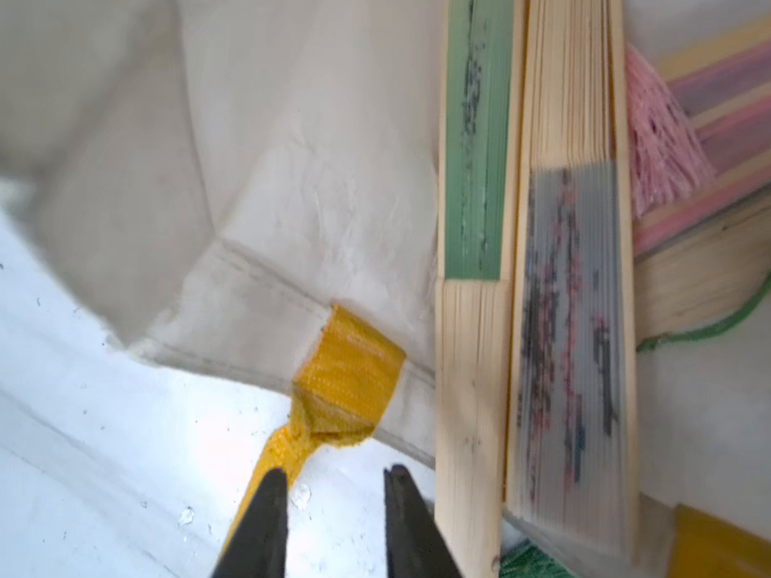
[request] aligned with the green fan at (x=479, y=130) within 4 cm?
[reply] no
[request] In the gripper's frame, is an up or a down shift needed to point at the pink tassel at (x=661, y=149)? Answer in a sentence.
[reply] To aim directly at the pink tassel at (x=661, y=149), the end effector must shift, in its own frame, up.
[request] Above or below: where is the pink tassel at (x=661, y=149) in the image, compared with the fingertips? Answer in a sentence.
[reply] In the image, the pink tassel at (x=661, y=149) is above the fingertips.
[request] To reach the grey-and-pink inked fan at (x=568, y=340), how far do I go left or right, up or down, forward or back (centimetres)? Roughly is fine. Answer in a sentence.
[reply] Move the gripper 6 cm right, 2 cm up and 3 cm forward.
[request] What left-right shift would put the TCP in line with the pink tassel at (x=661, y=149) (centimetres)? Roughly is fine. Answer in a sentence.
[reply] It's 10 cm right.
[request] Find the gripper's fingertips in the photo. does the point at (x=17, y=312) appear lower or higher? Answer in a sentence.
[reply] In the photo, the point at (x=17, y=312) appears higher than the gripper's fingertips.
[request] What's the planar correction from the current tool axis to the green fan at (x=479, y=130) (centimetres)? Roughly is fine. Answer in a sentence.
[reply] The alignment correction needed for the green fan at (x=479, y=130) in gripper coordinates is 4 cm right and 6 cm up.
